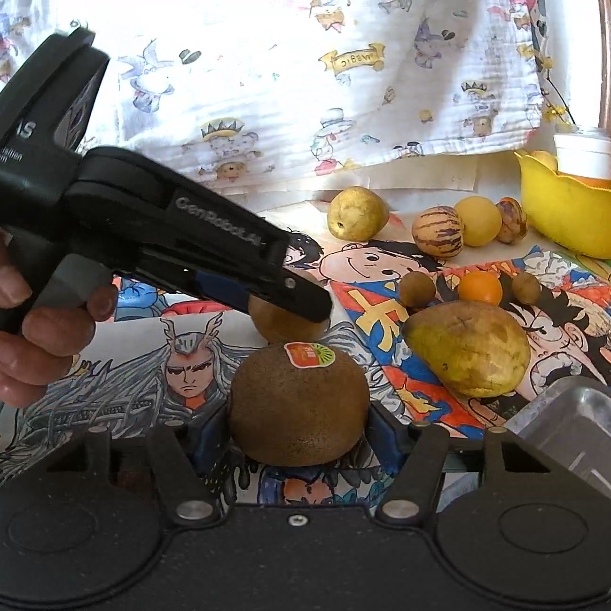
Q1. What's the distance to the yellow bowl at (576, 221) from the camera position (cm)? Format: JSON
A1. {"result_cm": 29.8}

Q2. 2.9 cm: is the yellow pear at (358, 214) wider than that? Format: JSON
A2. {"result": true}

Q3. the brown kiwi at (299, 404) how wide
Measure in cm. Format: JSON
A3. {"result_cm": 5.2}

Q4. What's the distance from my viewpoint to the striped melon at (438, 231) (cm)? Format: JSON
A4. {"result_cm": 29.2}

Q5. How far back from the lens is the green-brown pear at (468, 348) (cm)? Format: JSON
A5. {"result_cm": 16.2}

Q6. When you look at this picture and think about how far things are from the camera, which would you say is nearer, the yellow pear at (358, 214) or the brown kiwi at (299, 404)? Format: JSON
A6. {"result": "brown kiwi"}

